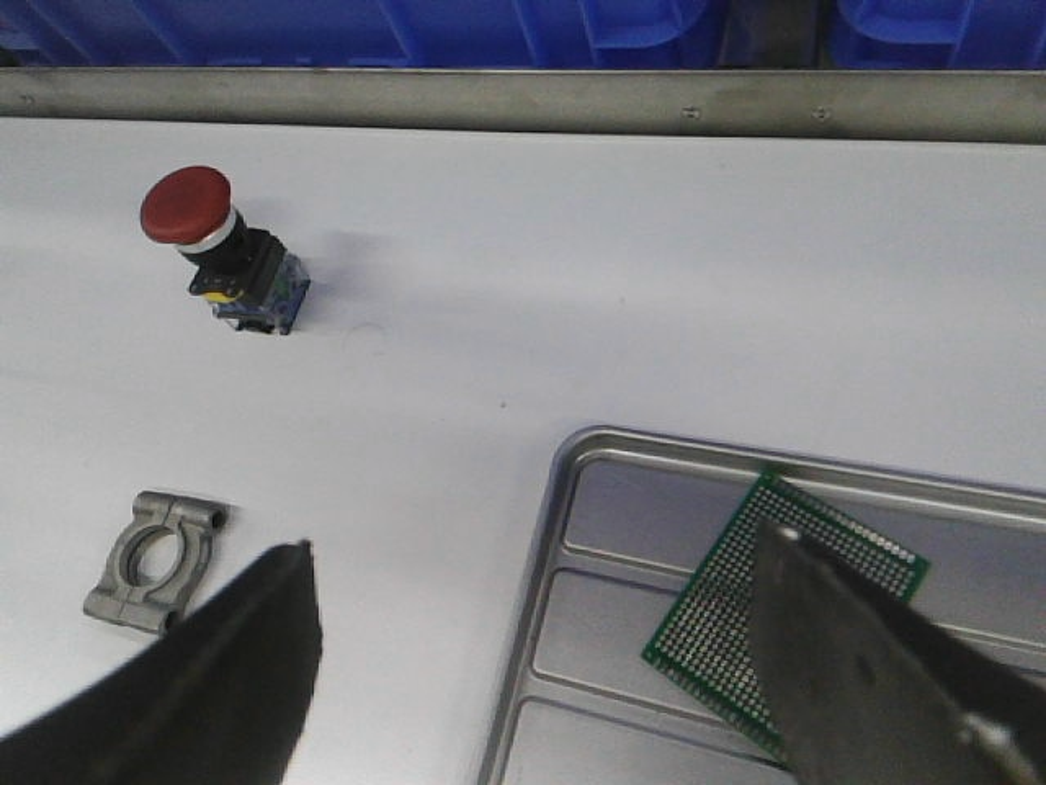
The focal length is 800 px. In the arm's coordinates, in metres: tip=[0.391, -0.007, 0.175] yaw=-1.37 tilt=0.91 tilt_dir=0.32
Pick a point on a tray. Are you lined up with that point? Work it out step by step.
Tray: at (638, 502)
Where the gripper would land, going straight down: (619, 743)
Gap right in the image: about 0.013 m
Gap up in the image: about 0.079 m
Image right, in the arm's axes = (cos(yaw), sin(yaw)) = (cos(-1.37), sin(-1.37)) = (0.199, -0.980)
Image up, in the arm's axes = (-sin(yaw), cos(yaw)) = (0.980, 0.199)
Move = gap right * image right + gap up * image up = 0.013 * (0.199, -0.980) + 0.079 * (0.980, 0.199) = (0.080, 0.003) m
New position = tip + move = (0.391, -0.007) + (0.080, 0.003) = (0.471, -0.004) m
Distance to move = sqrt(0.080^2 + 0.003^2) = 0.080 m
Lined up (within 0.02 m)? 0.080 >= 0.02, so no
